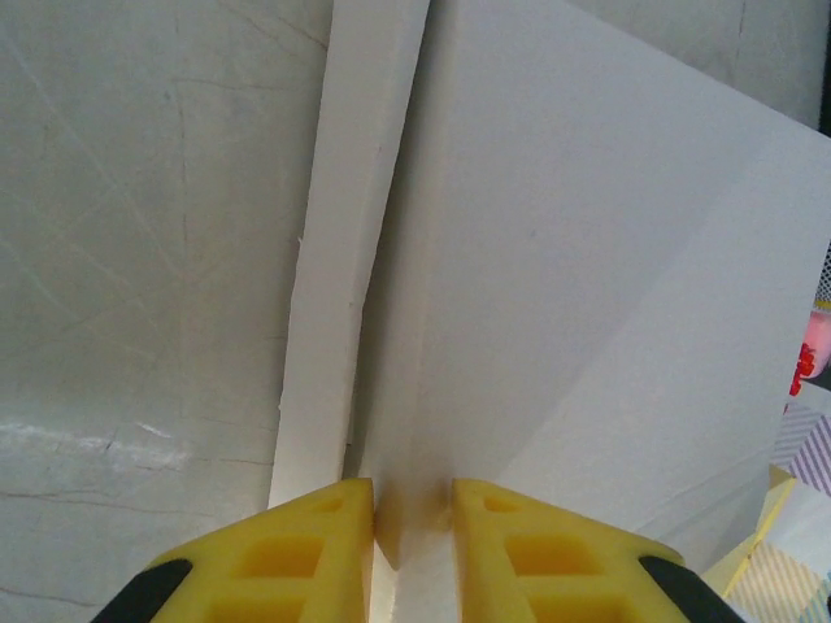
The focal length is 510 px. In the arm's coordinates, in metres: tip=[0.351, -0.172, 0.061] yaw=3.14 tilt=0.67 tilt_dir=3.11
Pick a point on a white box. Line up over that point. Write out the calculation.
White box: at (584, 260)
Spot straight below the gripper: (412, 506)
Error right in the image ≈ 0.054 m
Error up in the image ≈ 0.032 m
Image right, in the arm's axes = (cos(yaw), sin(yaw)) = (cos(3.14), sin(3.14)) = (-1.000, 0.002)
Image up, in the arm's axes = (-sin(yaw), cos(yaw)) = (-0.002, -1.000)
Move = error right × image right + error up × image up = 0.054 × (-1.000, 0.002) + 0.032 × (-0.002, -1.000) = (-0.054, -0.032) m
Target = tip + move = (0.351, -0.172) + (-0.054, -0.032) = (0.297, -0.204) m
Distance to move = √((-0.054)² + (-0.032)²) = 0.063 m
Lined up to begin with (within 0.02 m)? 0.063 ≥ 0.02, so no
